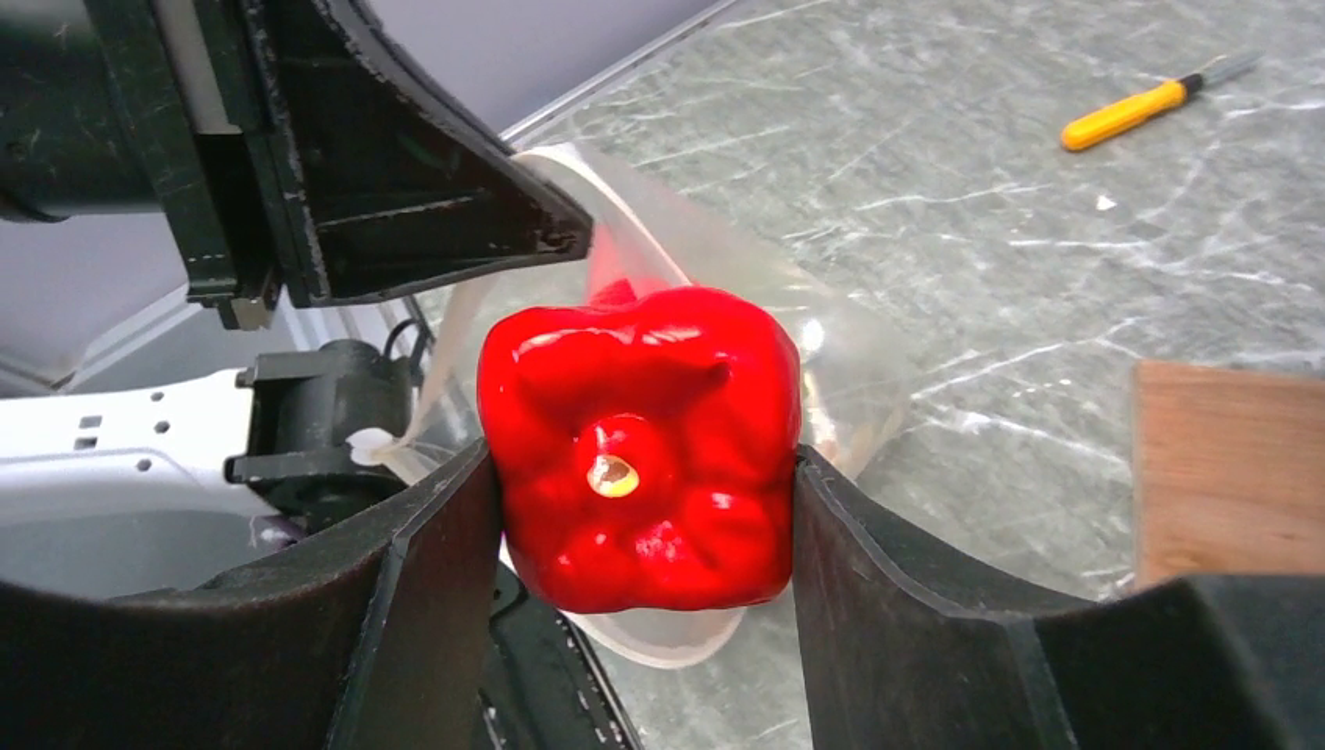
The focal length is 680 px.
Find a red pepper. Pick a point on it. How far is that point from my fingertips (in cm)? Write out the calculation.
Where the fingertips would meet: at (648, 457), depth ~ 14.9 cm
Red pepper: at (641, 389), depth ~ 13.0 cm
Forward = object depth - fingertip depth = 13.0 - 14.9 = -1.9 cm
Right of the fingertips ~ -0.1 cm
Down from the fingertips ~ -1.5 cm
Straight-line distance = sqrt(forward**2 + right**2 + down**2) = sqrt((-1.9)**2 + (-0.1)**2 + (-1.5)**2) = 2.4 cm
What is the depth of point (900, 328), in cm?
43.7
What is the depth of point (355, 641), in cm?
7.5
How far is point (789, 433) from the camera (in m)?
0.132
